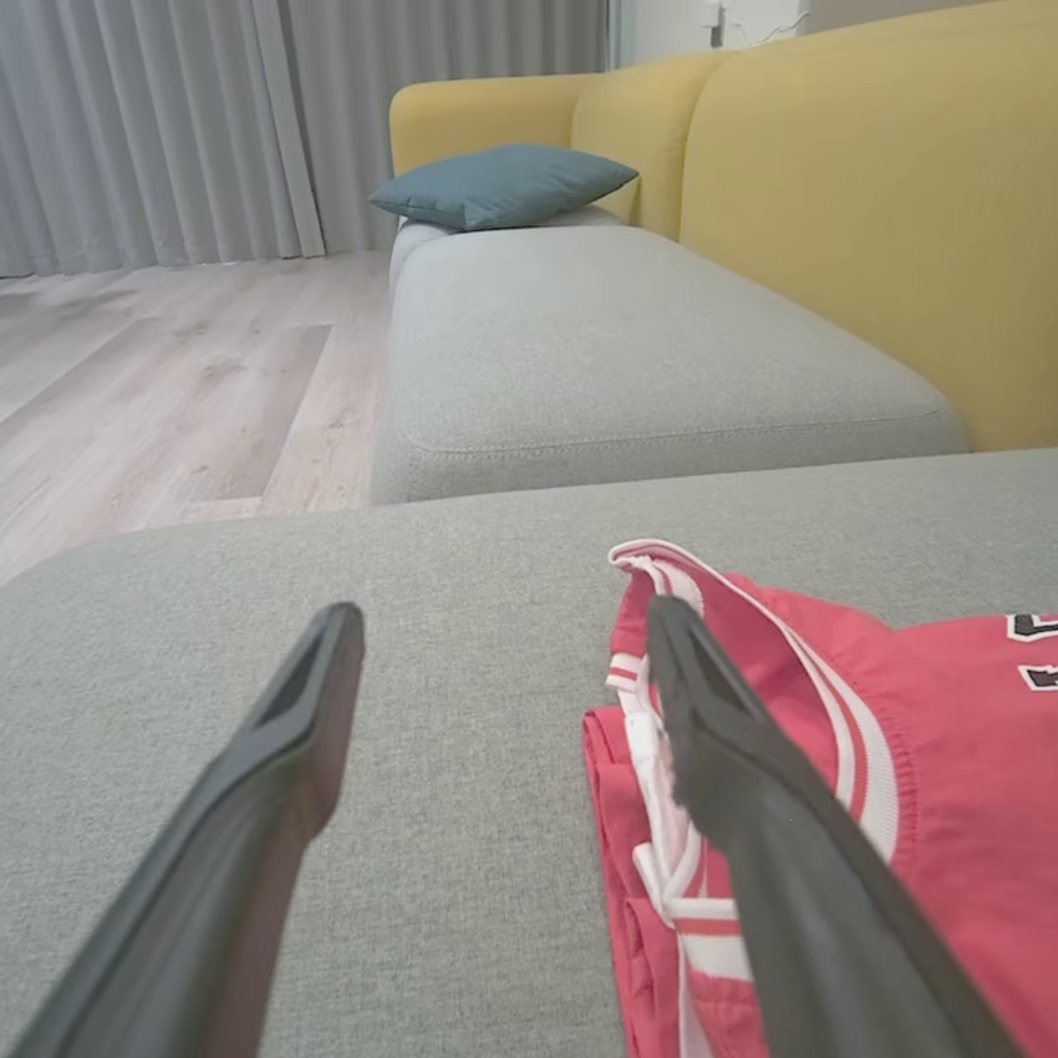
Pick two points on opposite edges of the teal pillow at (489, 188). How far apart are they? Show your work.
True size ≈ 65.9 cm
Edge pixels: (368, 198), (637, 176)
Apparent size = √((637 - 368)² + (198 - 176)²) = 270 px
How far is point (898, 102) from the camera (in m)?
0.799
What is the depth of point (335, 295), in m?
2.723
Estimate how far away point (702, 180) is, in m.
1.390
